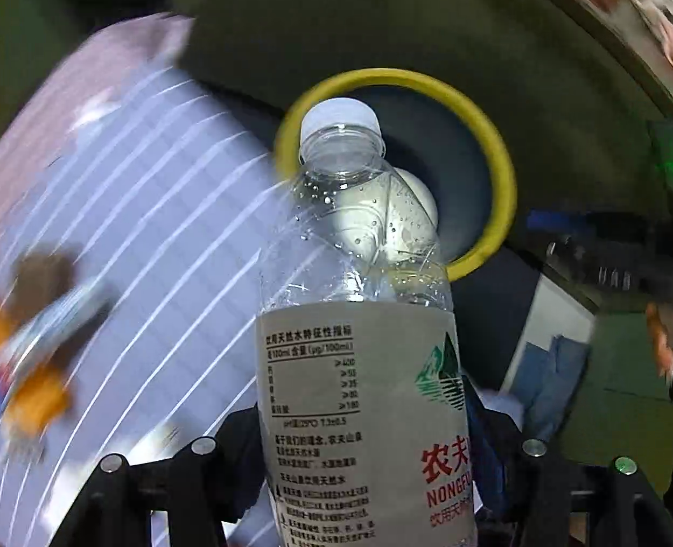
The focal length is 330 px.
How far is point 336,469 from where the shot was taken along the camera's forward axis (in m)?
0.072

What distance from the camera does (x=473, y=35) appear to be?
15.39 inches

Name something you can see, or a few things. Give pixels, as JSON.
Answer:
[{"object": "clear plastic water bottle", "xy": [359, 379]}]

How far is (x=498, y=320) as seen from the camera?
3.232ft

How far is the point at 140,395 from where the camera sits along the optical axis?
193 mm

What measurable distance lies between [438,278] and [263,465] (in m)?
0.081

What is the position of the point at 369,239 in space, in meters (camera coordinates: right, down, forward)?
(0.010, -0.010, 0.100)

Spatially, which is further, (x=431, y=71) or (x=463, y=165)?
(x=431, y=71)

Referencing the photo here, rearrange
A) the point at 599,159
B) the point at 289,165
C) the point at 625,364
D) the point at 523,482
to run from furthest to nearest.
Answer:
1. the point at 625,364
2. the point at 599,159
3. the point at 289,165
4. the point at 523,482

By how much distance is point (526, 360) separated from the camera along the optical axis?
1000 millimetres

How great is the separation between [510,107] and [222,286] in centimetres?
57.3

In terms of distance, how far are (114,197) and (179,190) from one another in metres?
0.057

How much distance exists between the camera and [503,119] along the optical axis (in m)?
0.532

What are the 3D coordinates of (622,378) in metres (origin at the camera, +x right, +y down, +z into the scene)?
(0.969, 0.339, 0.773)

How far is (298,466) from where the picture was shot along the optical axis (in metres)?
0.076

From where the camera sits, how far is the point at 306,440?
78 mm

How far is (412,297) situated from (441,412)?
34 mm

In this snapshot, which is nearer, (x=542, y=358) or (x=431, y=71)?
(x=431, y=71)
